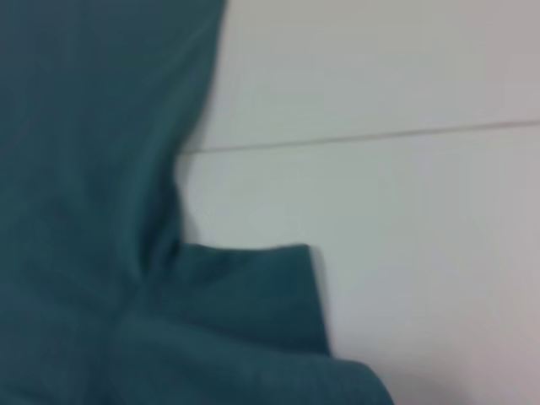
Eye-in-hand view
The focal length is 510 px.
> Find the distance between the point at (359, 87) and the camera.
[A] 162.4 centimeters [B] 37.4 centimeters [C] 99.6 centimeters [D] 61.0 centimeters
B
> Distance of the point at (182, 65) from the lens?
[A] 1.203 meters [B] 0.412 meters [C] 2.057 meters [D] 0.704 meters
B
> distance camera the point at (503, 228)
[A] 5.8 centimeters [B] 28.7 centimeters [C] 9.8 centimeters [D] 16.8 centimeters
B
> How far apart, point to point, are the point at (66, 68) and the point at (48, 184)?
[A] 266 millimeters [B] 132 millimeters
B
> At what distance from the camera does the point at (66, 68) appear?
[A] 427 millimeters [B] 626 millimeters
A
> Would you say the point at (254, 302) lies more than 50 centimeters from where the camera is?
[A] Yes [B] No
B
